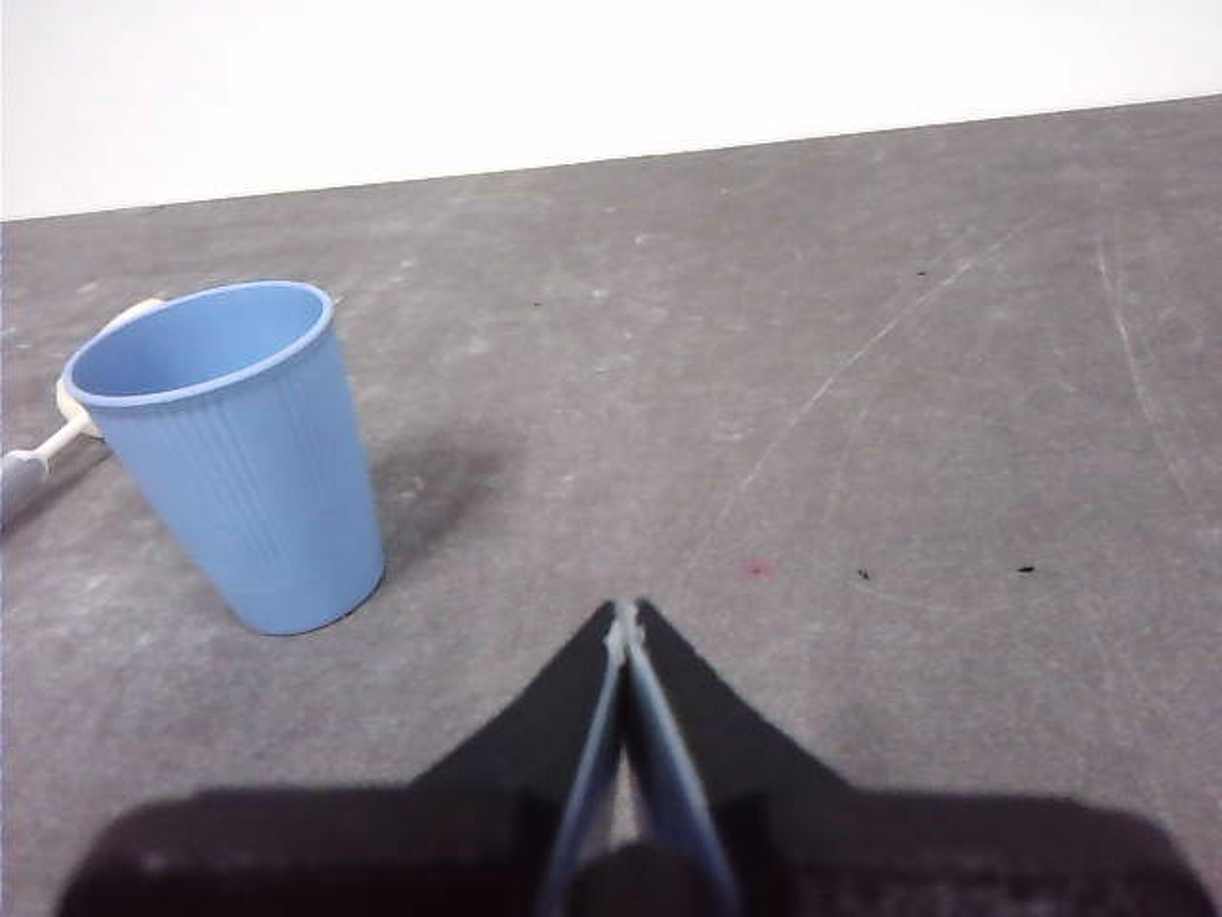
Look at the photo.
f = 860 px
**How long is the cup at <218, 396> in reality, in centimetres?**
12.3cm

